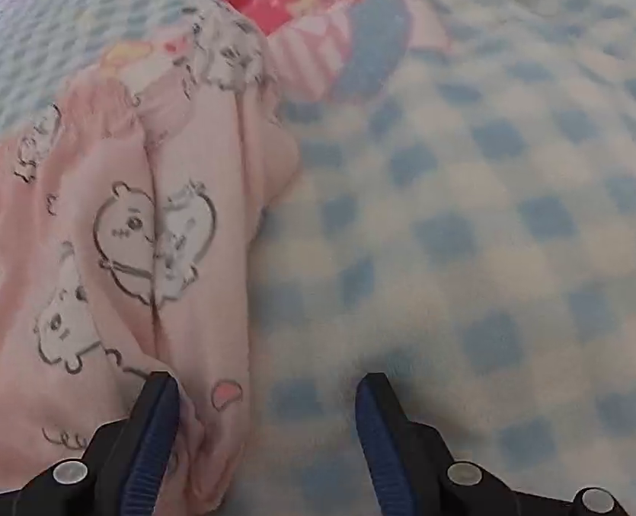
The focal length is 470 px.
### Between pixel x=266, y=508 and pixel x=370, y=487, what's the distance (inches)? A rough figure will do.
Straight line: 1 inch.

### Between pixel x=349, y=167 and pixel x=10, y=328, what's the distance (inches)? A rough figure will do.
Straight line: 5 inches.

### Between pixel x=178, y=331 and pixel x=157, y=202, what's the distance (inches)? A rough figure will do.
Straight line: 2 inches.

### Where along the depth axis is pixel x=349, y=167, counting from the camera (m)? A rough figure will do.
It's about 0.16 meters away.

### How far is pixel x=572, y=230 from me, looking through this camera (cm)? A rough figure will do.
Its depth is about 12 centimeters.

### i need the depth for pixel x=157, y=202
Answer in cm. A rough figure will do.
I'd say 14 centimeters.

